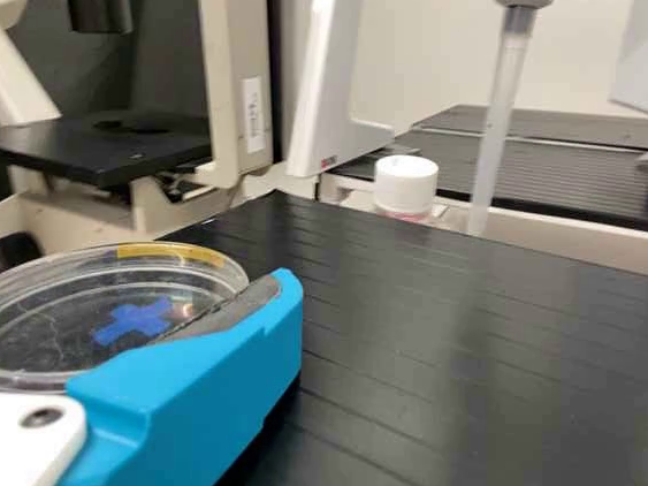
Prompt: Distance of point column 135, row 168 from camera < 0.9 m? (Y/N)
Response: Y

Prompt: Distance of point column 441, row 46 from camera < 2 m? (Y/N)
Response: Y

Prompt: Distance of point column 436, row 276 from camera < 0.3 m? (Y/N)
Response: Y

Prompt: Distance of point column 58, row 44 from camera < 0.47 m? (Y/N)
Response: N

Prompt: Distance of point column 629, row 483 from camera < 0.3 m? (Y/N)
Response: Y

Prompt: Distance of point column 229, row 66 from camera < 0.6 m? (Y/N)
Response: Y

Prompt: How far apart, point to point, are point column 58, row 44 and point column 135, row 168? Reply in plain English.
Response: About 0.699 m.

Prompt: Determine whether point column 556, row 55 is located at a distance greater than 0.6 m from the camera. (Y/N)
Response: Y

